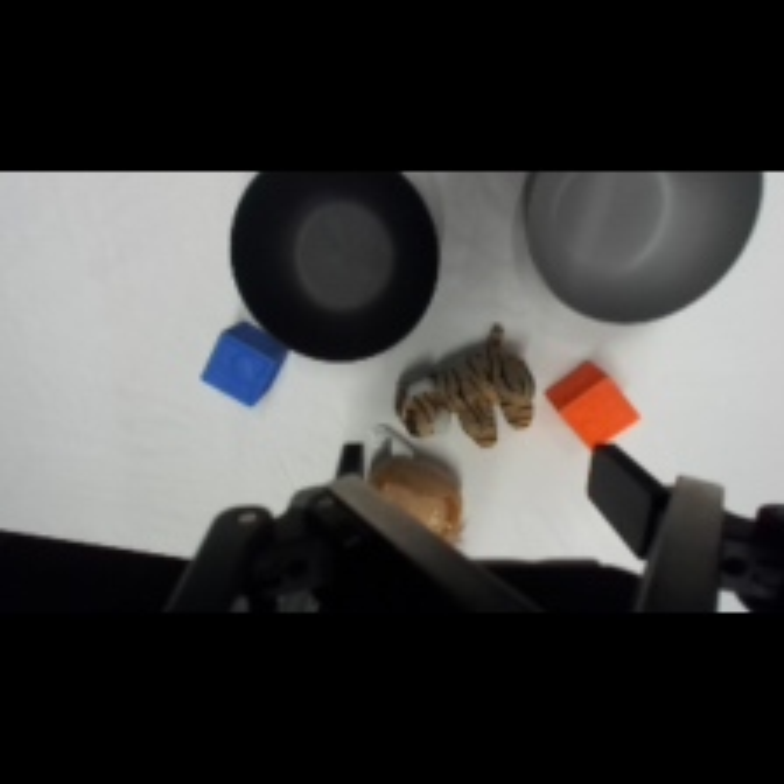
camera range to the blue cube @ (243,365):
39.8 cm.
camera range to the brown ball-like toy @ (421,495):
41.4 cm.
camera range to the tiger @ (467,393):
38.6 cm.
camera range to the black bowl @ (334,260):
41.0 cm.
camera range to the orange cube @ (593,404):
40.1 cm.
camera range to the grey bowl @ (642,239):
39.2 cm.
